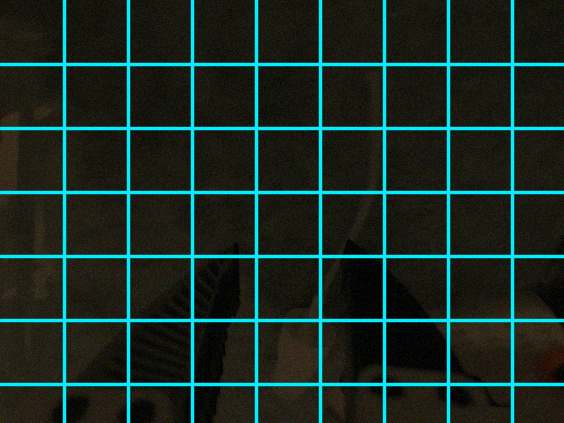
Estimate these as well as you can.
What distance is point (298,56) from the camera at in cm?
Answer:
13.2
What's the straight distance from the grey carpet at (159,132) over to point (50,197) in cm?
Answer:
5.0
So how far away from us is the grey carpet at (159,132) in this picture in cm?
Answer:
14.1
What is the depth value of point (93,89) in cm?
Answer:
13.3
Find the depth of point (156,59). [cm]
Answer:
13.0
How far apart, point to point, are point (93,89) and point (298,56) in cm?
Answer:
6.9
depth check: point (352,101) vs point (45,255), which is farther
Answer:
point (45,255)
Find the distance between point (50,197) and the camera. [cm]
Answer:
15.0
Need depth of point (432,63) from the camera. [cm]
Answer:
13.7
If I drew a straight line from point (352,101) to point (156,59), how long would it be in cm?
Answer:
6.8
